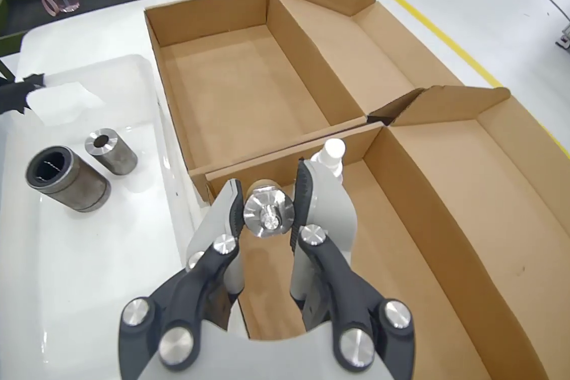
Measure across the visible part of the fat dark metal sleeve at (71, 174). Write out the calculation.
Actual size ≈ 5.1 cm
Edges: (57, 200), (80, 158)
Apparent size = sqrt((80 - 57)^2 + (200 - 158)^2) = 48 px
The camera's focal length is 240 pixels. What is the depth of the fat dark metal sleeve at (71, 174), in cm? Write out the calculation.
Distance from the camera = focal length * actual size / apparent size = 240 * 5.1 / 48 = 25.5 cm
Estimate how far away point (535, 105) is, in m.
1.32
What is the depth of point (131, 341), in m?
0.06
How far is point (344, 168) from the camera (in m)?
0.32
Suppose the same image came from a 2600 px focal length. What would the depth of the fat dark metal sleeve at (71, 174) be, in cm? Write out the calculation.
Distance from the camera = focal length * actual size / apparent size = 2600 * 5.1 / 48 = 276.2 cm
